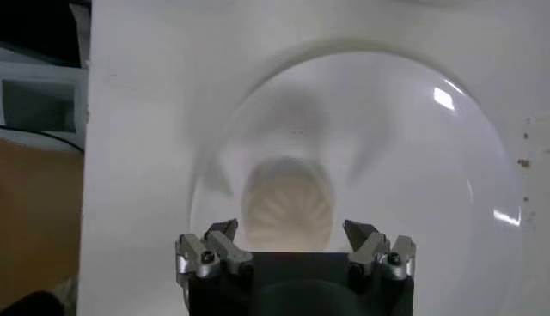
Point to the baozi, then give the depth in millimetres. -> x=288, y=201, 267 millimetres
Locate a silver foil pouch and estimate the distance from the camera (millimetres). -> This image doesn't seem to have a silver foil pouch in it.
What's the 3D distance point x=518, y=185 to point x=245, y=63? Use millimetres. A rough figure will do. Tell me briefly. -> Between point x=518, y=185 and point x=245, y=63, the distance is 317 millimetres.
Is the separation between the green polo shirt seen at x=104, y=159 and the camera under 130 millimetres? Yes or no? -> I can't spot any green polo shirt.
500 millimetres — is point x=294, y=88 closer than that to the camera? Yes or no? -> Yes.
